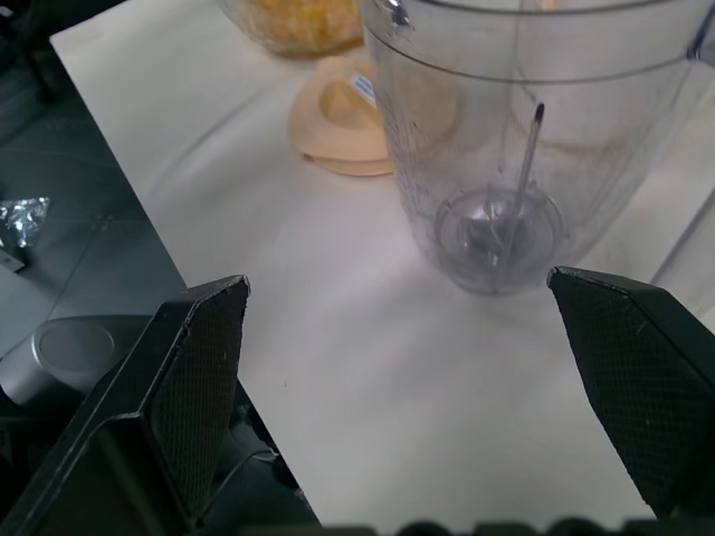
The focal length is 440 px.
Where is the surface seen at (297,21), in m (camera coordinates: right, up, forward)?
(-0.047, 0.209, 0.370)

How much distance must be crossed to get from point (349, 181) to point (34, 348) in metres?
0.29

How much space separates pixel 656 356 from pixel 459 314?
0.17 metres

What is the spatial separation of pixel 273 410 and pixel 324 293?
0.07m

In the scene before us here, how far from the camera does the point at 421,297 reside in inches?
9.74

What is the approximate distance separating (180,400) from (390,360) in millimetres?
176

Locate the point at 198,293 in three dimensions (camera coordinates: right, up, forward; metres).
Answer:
(-0.029, -0.005, 0.082)

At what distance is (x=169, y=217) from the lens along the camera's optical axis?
323 mm

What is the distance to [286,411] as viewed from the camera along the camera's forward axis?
231 millimetres

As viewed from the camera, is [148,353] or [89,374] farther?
[89,374]

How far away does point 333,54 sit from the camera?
384 mm

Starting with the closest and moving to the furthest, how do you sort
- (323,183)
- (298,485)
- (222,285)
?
(222,285) < (298,485) < (323,183)

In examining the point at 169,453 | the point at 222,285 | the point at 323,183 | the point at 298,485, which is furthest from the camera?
the point at 323,183

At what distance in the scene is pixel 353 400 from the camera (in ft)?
0.74

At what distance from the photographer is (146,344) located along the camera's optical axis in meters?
0.07

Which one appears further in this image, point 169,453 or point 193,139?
point 193,139

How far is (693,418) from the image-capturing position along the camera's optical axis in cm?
6.0

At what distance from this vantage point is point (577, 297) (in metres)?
0.09

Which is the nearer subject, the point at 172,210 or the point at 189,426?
the point at 189,426

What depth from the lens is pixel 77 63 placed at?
47.3 centimetres

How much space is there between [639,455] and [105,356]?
1.303 feet

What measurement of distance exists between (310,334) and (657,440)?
19.6 cm

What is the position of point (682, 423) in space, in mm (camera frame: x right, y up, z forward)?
(47, -22, 62)
